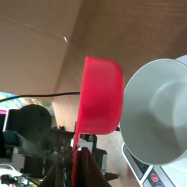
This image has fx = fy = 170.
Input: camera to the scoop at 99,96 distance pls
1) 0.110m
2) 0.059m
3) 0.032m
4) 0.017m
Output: 1
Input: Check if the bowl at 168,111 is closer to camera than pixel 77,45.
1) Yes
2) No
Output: 1
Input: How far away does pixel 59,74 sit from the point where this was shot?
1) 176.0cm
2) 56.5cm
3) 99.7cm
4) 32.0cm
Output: 3
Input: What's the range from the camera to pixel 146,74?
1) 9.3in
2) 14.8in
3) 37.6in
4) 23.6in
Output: 1
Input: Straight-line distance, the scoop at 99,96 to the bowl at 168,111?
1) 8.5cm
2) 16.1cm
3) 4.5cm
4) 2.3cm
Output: 2
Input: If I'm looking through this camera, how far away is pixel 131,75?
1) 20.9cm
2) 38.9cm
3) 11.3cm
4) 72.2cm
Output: 2
